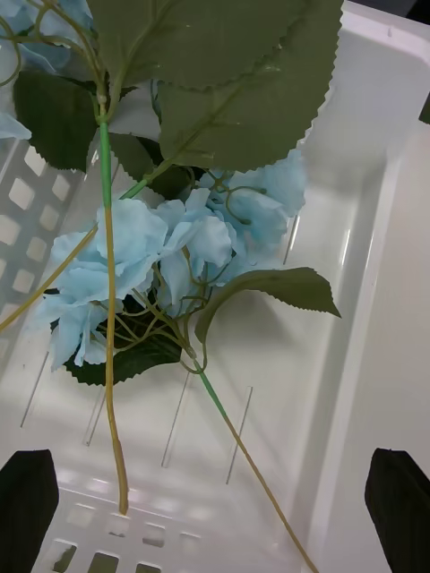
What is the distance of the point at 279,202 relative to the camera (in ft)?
0.81

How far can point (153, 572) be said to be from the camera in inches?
7.96

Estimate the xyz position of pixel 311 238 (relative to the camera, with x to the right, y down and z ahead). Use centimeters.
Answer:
(8.5, -4.2, 30.3)

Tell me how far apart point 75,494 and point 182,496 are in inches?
2.99

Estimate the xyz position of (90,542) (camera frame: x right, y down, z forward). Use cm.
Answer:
(-7.4, 15.4, 20.9)

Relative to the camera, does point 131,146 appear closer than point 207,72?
No

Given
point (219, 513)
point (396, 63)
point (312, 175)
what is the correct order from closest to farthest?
point (396, 63) < point (219, 513) < point (312, 175)

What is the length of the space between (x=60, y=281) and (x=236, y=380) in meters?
0.15

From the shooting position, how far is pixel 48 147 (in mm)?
232

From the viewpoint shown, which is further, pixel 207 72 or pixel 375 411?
pixel 375 411

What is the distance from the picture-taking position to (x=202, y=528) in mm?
251

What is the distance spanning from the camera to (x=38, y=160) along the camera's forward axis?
22.7 centimetres

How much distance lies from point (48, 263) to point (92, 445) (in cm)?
14.2

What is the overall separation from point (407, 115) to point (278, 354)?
201 millimetres

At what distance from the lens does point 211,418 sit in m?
0.27

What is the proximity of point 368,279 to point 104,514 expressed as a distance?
10.07 inches

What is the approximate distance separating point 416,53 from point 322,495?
0.29m

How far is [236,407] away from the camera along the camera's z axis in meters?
0.27

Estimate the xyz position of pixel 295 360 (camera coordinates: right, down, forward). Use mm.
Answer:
(66, 59, 283)

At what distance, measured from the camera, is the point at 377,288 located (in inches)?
12.22

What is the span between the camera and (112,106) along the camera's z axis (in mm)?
176

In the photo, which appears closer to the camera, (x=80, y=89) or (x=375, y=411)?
(x=80, y=89)

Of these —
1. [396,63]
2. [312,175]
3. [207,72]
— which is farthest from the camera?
[312,175]
